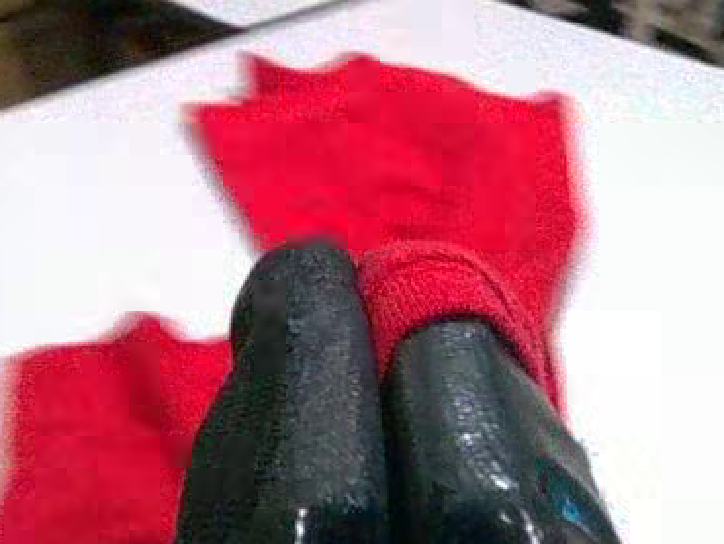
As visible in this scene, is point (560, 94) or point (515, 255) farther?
point (560, 94)

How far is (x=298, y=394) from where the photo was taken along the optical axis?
6.3 cm

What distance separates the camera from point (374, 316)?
7.5cm

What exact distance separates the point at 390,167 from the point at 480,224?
69 millimetres

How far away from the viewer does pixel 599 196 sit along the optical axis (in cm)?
41.8

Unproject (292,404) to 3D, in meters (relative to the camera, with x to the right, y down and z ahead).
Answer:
(-0.005, 0.010, 0.062)

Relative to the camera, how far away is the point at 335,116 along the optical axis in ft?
1.56

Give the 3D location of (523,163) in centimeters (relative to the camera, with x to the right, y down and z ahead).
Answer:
(8.6, -5.9, 43.6)

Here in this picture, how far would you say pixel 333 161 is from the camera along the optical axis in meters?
0.44

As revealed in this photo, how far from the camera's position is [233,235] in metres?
0.39

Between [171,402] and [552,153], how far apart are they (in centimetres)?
26.1

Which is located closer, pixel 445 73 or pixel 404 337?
pixel 404 337

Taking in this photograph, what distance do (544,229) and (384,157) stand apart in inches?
3.99

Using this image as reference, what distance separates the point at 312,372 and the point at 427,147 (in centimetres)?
40.3

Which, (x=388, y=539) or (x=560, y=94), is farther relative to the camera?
(x=560, y=94)

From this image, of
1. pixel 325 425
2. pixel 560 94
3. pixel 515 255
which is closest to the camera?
pixel 325 425

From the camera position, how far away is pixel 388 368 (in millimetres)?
73

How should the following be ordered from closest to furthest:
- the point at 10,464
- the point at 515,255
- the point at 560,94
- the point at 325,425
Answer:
1. the point at 325,425
2. the point at 10,464
3. the point at 515,255
4. the point at 560,94

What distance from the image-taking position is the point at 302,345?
0.07 metres

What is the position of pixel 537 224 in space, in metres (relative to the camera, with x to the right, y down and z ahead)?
(0.085, -0.024, 0.399)

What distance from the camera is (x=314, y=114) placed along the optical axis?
18.83 inches
